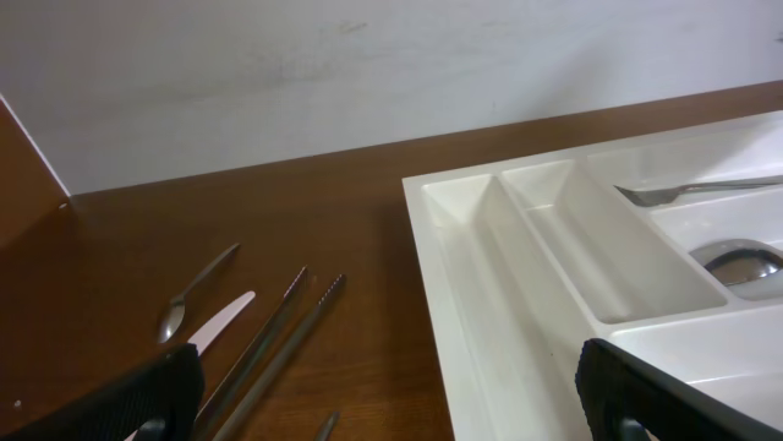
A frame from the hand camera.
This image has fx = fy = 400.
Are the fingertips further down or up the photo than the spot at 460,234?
down
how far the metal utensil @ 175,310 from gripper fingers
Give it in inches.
13.2 inches
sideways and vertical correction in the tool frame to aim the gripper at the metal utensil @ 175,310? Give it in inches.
left: 7.9 inches, down: 6.3 inches
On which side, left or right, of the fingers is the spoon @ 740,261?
right
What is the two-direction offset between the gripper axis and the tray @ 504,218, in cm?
right: 10.9 centimetres, down: 9.6 centimetres
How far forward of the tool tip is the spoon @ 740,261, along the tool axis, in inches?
7.4 inches
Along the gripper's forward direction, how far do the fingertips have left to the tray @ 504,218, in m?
0.281 metres
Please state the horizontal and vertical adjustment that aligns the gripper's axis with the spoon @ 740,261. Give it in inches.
right: 10.6 inches, down: 3.5 inches
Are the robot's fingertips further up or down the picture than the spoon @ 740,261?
down
